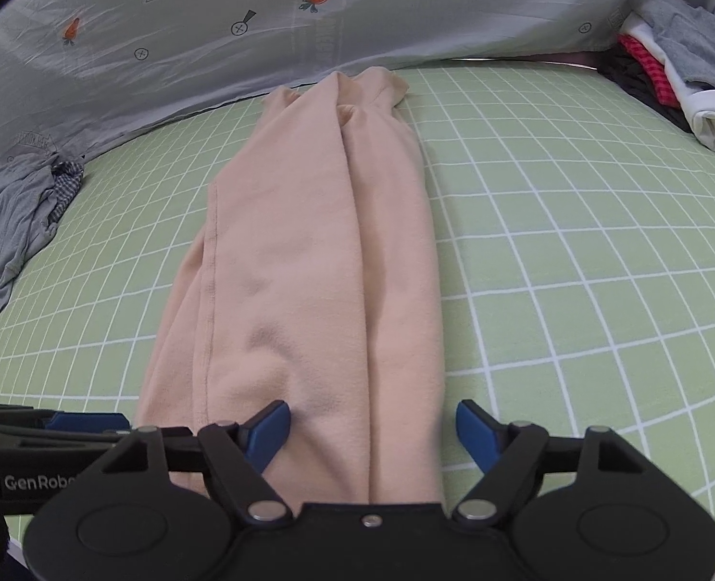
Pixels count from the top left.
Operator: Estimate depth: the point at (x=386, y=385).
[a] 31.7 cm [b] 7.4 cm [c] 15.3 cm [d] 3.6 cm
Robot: [c]
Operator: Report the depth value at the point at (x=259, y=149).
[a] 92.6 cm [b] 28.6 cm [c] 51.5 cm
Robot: [b]
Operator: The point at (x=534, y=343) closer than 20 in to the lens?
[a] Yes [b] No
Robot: [a]
